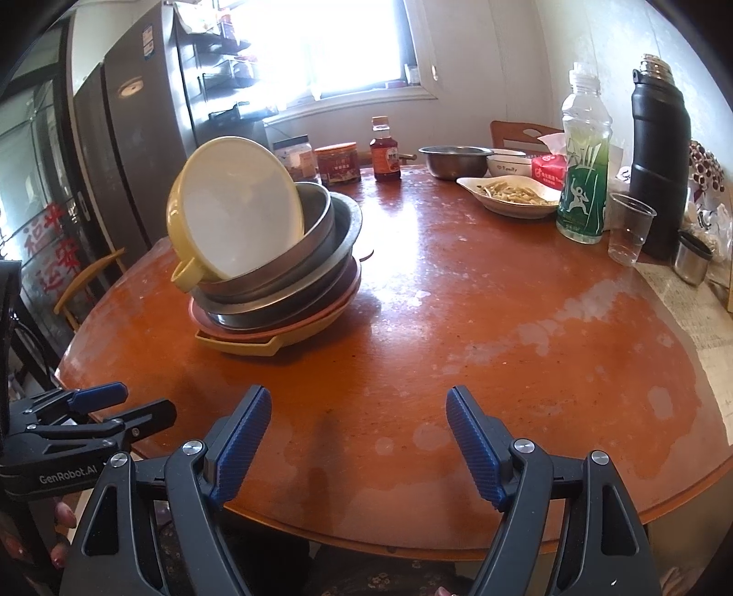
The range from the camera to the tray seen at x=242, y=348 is 18 centimeters.
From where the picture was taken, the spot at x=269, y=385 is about 18 centimeters away.
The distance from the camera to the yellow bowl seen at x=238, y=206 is 18 centimeters.
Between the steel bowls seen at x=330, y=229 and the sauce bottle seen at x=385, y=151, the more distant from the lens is the sauce bottle.
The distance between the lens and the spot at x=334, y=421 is 15 centimeters.
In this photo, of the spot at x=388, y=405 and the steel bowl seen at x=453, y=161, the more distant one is the steel bowl seen at x=453, y=161.
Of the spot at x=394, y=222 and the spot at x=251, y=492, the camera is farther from the spot at x=394, y=222.
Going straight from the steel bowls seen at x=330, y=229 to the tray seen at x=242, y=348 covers 10 centimeters.
